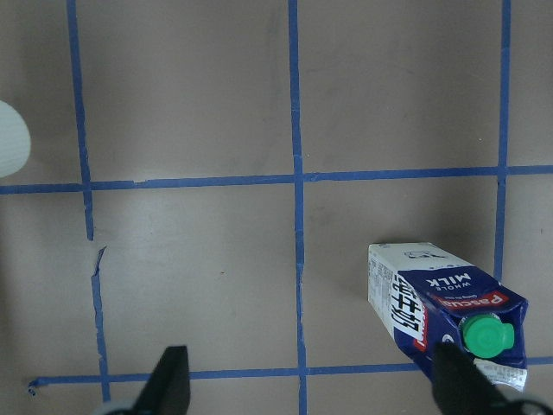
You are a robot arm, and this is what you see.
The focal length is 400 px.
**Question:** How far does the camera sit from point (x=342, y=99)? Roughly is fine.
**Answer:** approx. 453 mm

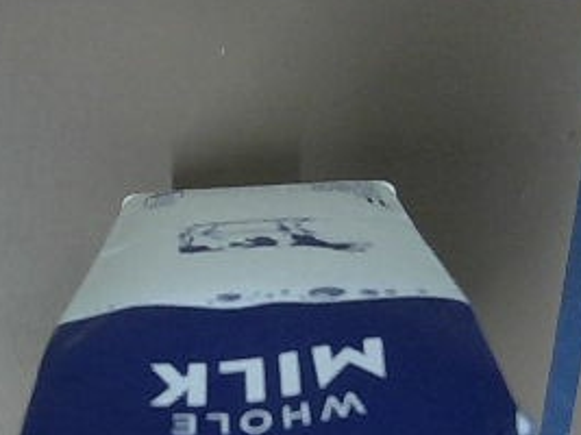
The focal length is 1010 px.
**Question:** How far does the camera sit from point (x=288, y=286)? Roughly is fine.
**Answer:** approx. 180 mm

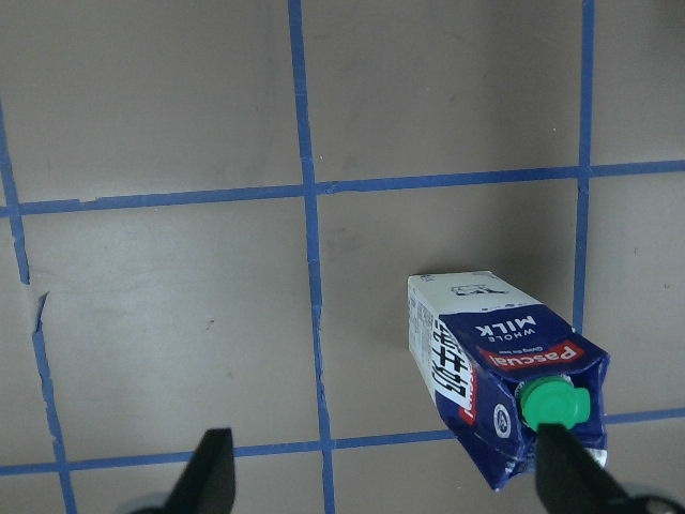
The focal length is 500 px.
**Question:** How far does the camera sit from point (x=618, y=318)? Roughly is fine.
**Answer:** approx. 459 mm

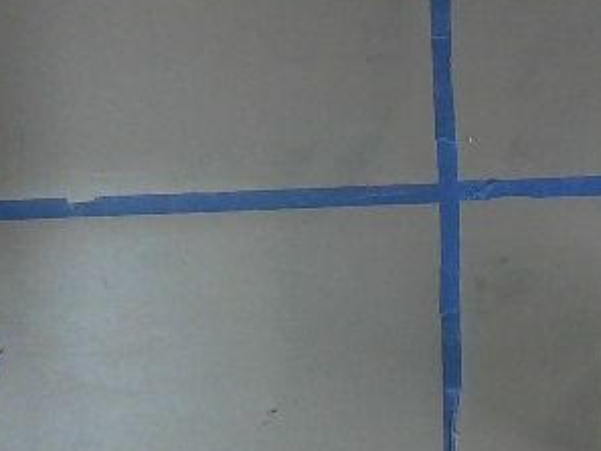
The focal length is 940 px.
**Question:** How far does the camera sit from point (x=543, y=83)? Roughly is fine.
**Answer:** approx. 460 mm

